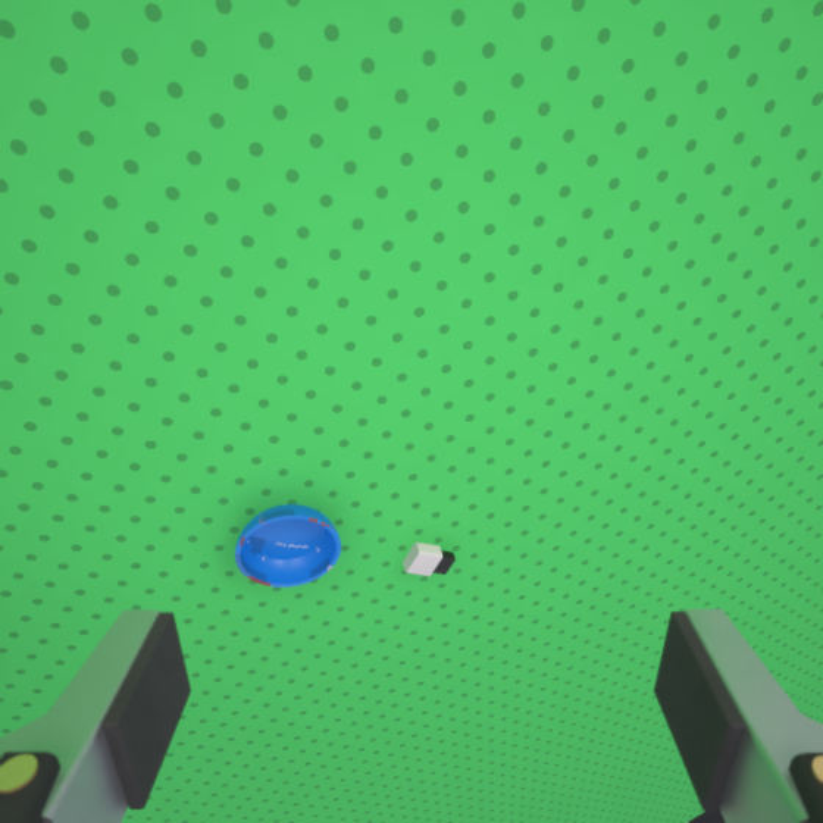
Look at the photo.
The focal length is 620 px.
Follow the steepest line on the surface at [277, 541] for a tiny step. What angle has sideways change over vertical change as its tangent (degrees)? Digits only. 90
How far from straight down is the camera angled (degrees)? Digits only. 38
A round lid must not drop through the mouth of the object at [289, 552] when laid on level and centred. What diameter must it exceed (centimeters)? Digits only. 5.5
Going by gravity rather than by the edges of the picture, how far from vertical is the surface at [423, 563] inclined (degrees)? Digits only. 89
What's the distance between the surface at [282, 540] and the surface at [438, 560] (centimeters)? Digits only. 10.2
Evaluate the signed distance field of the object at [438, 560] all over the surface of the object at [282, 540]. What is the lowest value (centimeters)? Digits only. 5.4
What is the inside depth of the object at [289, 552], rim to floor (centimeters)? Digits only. 1.5
